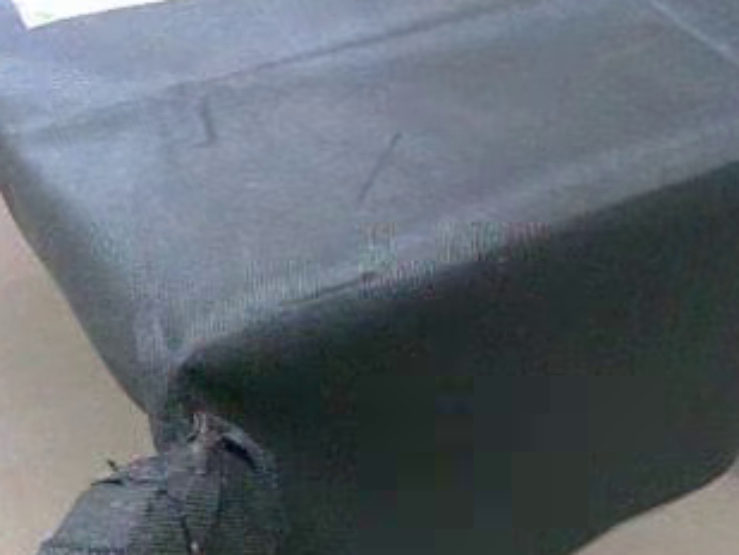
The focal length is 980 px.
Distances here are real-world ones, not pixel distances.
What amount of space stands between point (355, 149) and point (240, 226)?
37mm

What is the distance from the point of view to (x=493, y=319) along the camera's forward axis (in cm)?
19.8

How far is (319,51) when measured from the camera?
0.254 m

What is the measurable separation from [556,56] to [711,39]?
0.167 feet

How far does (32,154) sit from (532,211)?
105 millimetres

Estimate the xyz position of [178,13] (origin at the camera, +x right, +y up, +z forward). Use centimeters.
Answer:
(-4.9, 6.8, 26.6)

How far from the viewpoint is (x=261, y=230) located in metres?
0.198

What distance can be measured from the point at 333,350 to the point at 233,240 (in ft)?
0.107

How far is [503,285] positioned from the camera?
197mm

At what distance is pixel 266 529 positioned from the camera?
0.358 ft

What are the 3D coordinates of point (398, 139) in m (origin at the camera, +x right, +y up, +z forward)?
(0.007, 0.031, 0.225)

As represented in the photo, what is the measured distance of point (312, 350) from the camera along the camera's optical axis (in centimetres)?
17.8

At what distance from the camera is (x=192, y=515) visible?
8.8cm

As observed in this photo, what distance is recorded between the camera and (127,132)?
0.225 meters

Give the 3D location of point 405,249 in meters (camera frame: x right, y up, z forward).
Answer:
(0.007, 0.005, 0.195)

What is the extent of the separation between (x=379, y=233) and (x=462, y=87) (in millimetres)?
64

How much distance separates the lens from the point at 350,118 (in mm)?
232

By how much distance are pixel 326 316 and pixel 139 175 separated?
58 mm
